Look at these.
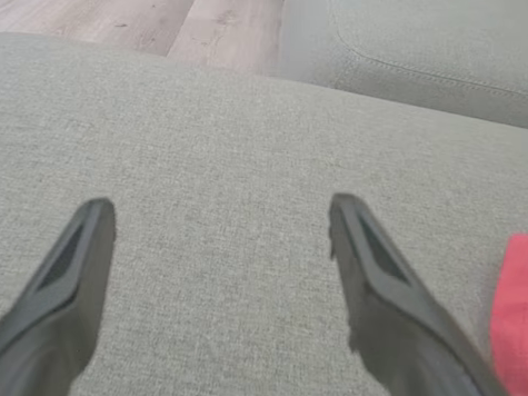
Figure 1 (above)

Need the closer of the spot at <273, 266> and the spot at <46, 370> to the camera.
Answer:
spot at <46, 370>
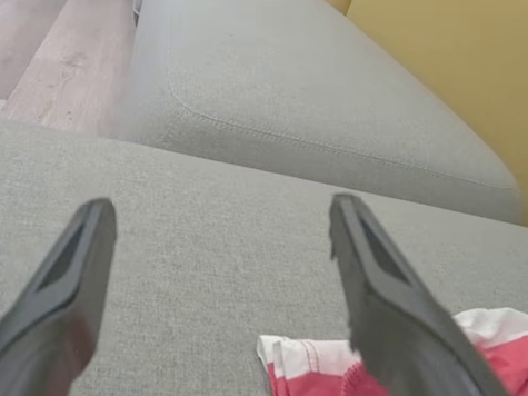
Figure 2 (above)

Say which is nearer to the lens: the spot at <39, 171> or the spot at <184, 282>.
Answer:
spot at <184, 282>
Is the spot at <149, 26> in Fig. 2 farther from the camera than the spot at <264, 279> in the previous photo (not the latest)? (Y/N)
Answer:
Y
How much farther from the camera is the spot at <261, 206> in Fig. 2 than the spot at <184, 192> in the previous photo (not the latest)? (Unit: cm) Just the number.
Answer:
12.9
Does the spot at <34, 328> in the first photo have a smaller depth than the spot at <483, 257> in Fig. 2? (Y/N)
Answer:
Y
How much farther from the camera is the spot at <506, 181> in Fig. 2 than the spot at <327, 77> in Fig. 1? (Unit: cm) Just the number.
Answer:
14.0
